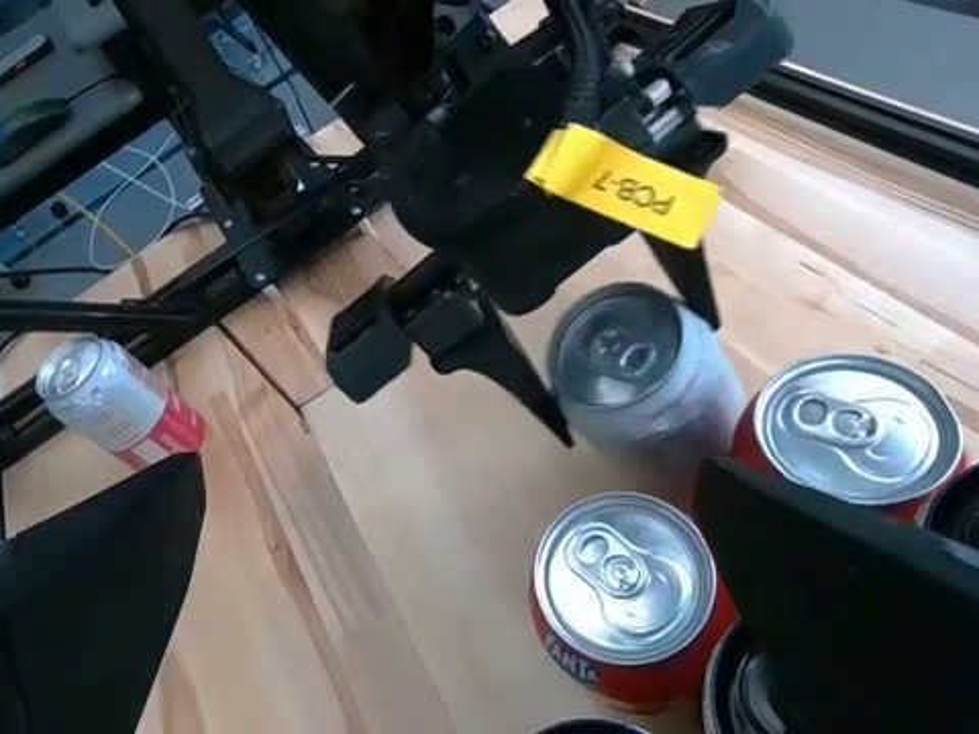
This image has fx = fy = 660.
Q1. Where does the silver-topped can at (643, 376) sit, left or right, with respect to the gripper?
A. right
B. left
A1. A.

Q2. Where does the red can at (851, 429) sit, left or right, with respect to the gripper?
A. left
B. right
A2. B.

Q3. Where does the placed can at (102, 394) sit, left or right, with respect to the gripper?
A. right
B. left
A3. B.

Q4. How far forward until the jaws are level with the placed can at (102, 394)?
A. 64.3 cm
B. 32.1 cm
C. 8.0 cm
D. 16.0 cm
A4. B.

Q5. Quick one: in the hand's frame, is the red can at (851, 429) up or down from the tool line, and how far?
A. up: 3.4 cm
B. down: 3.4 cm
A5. B.

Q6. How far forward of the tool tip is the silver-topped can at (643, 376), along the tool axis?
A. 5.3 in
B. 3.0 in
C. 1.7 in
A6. A.

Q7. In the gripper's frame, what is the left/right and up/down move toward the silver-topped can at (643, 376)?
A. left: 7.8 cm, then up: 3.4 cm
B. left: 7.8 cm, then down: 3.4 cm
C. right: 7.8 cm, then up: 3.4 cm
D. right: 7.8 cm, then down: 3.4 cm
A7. D.

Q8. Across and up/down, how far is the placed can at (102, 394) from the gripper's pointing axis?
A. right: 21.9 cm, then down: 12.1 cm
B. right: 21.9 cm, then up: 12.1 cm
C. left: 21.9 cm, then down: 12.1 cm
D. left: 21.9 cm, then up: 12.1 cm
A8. C.

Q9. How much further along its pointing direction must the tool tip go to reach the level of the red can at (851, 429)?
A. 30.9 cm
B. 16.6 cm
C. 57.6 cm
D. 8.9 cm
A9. D.

